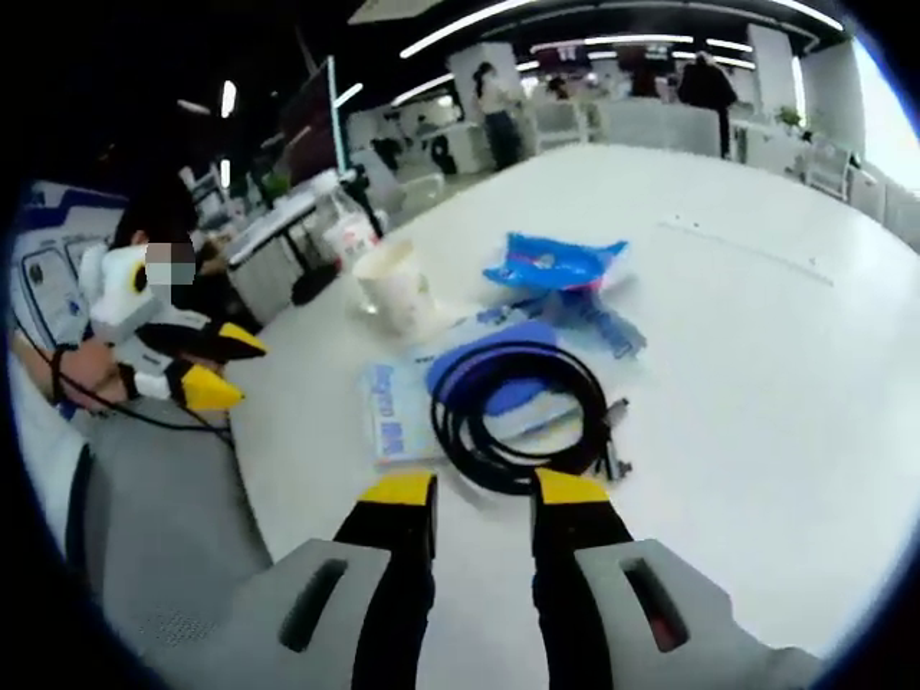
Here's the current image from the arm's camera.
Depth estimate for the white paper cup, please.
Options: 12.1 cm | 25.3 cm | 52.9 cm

25.3 cm

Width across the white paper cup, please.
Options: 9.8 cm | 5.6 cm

5.6 cm

